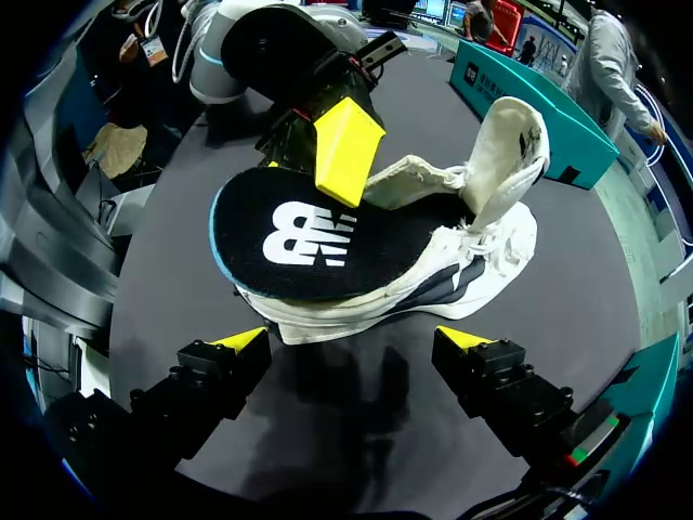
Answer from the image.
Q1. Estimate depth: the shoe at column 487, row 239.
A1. 13.4 cm

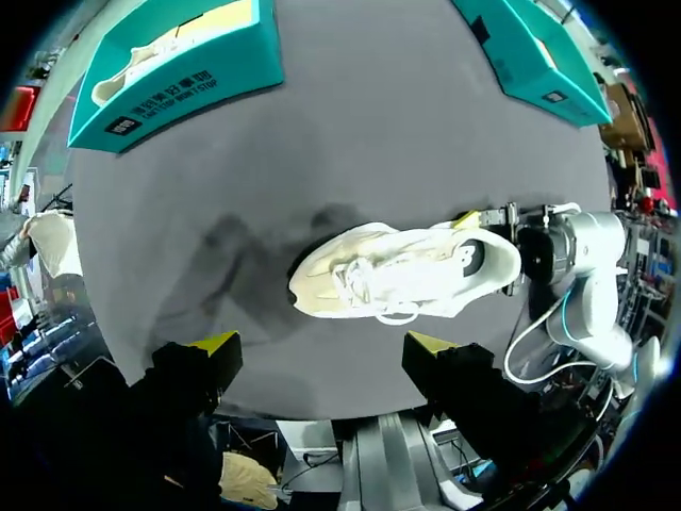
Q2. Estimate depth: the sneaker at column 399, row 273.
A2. 22.4 cm

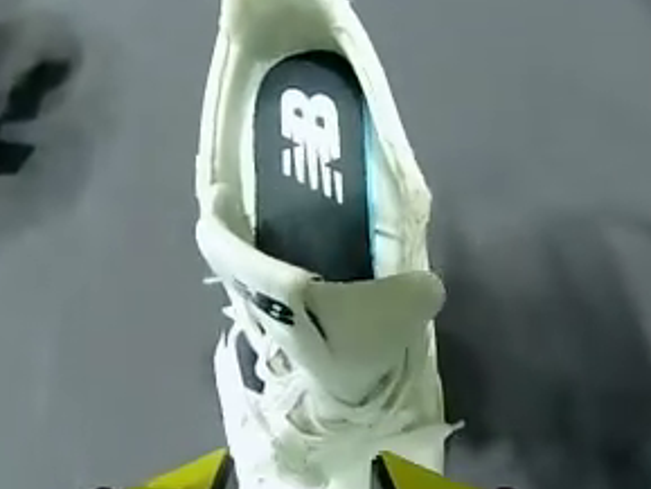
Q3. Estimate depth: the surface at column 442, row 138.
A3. 26.7 cm

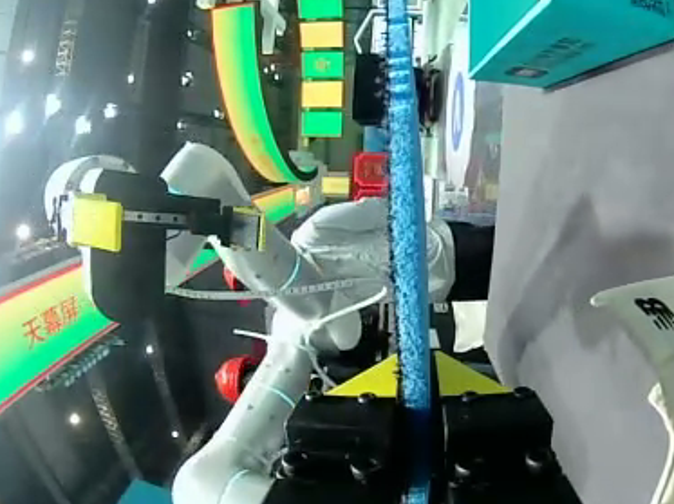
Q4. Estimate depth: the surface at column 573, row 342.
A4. 44.6 cm

